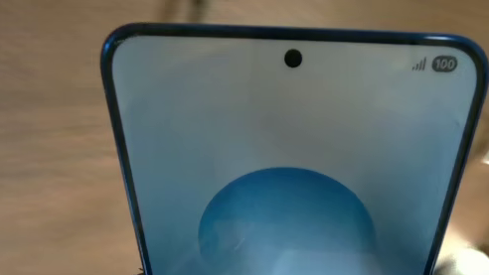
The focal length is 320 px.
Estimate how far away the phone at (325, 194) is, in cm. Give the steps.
Actual size ≈ 7.5 cm
Edge pixels: (126, 189), (453, 198)
Size in the image = √((453 − 126)² + (198 − 189)²) = 327 px
Distance from the camera = focal length × actual size ÷ size in the image = 320 × 7.5 ÷ 327 = 7.3 cm
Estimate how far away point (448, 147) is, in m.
0.067
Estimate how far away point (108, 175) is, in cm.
19.6
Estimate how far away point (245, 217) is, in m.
0.077
